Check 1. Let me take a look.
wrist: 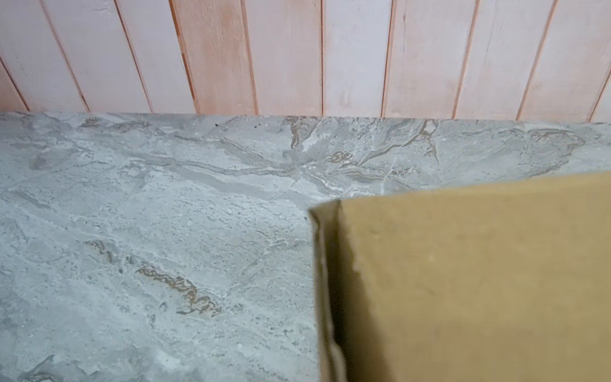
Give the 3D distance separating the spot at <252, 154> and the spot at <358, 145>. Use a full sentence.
Going straight from the spot at <252, 154> to the spot at <358, 145> covers 10.1 centimeters.
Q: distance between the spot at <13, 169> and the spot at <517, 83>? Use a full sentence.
The estimated distance from the spot at <517, 83> to the spot at <13, 169> is 48.4 centimeters.
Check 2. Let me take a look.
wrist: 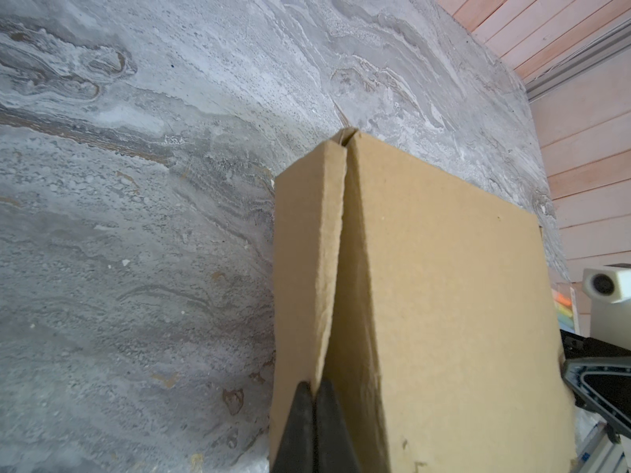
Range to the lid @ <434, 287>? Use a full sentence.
The distance between the lens and the lid @ <434, 287> is 12.8 centimeters.
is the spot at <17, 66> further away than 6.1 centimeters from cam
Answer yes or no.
yes
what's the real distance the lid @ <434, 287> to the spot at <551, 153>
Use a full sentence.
Measured point to point, the lid @ <434, 287> and the spot at <551, 153> are 76.5 centimeters apart.
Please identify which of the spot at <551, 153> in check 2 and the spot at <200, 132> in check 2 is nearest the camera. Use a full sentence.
Of the spot at <551, 153> in check 2 and the spot at <200, 132> in check 2, the one in front from the camera's view is the spot at <200, 132> in check 2.
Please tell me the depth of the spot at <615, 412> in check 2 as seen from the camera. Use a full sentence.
The spot at <615, 412> in check 2 lies at roughly 21.9 centimeters from the camera.
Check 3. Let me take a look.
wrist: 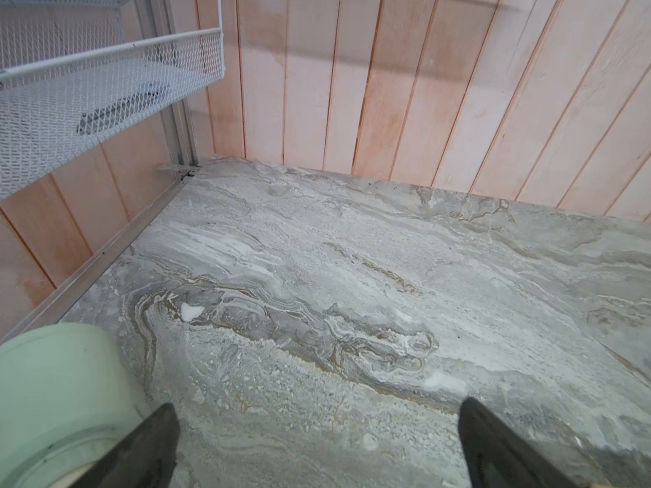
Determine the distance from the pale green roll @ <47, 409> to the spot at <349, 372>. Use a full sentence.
In the real scene, the pale green roll @ <47, 409> and the spot at <349, 372> are separated by 18.3 centimeters, point to point.
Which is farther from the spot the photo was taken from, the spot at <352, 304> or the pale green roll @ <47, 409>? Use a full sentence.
Seen from the camera, of the spot at <352, 304> and the pale green roll @ <47, 409> the further one is the spot at <352, 304>.
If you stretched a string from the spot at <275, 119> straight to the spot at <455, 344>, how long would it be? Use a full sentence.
A straight line from the spot at <275, 119> to the spot at <455, 344> would be 39.2 centimeters long.
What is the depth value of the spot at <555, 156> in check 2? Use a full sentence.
The spot at <555, 156> in check 2 sits 64.6 centimeters from the camera.
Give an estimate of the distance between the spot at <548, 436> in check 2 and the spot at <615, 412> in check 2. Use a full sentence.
The spot at <548, 436> in check 2 and the spot at <615, 412> in check 2 are 8.6 centimeters apart.
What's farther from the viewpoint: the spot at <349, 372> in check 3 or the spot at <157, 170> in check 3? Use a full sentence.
Ranking the spot at <349, 372> in check 3 and the spot at <157, 170> in check 3 by depth, the farther comes out as the spot at <157, 170> in check 3.
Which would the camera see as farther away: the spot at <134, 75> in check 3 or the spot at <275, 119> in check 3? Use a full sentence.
For the spot at <134, 75> in check 3 versus the spot at <275, 119> in check 3, the deeper object is the spot at <275, 119> in check 3.
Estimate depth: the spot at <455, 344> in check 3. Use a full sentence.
Relative to the camera, the spot at <455, 344> in check 3 sits at a depth of 26.3 centimeters.
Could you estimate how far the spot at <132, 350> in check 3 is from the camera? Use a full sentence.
Measured from the camera, the spot at <132, 350> in check 3 is 22.2 centimeters away.
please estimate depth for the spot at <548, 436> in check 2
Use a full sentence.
Looking through the camera, the spot at <548, 436> in check 2 is about 19.0 centimeters away.
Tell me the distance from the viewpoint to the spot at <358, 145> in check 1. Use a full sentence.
The spot at <358, 145> in check 1 appears at a camera distance of 37.3 centimeters.
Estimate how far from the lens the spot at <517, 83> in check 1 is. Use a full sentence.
From the look of it, the spot at <517, 83> in check 1 is 38.5 centimeters from the camera.
